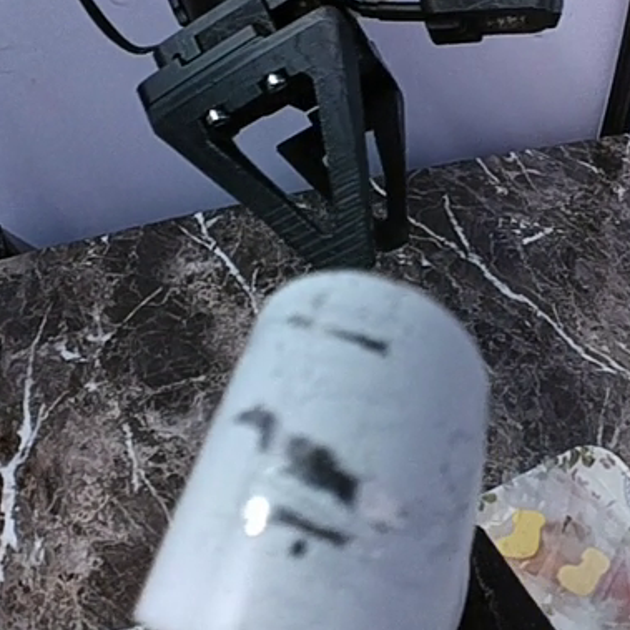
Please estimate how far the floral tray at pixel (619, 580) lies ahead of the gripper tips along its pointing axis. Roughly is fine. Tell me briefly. About 8 cm along the axis.
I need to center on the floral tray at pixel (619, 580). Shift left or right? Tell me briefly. From what I can see, right.
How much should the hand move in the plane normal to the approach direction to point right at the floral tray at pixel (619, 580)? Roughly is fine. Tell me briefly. Shift 13 cm right and 16 cm down.
